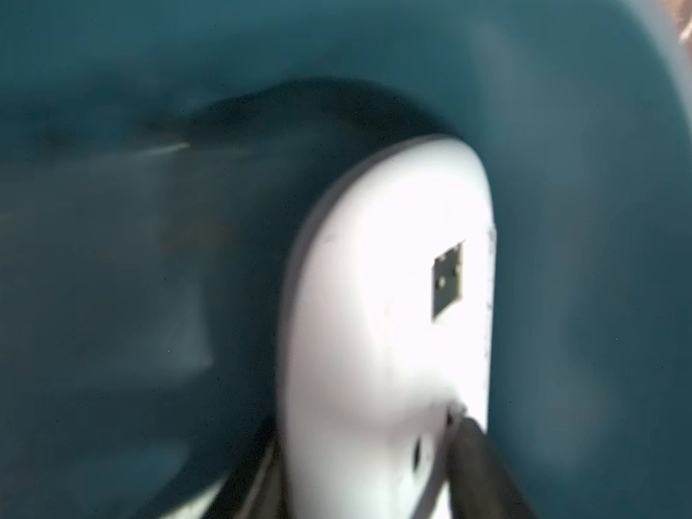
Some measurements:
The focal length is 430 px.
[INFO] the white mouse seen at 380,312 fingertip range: 38 millimeters
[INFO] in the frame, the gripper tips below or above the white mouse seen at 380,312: below
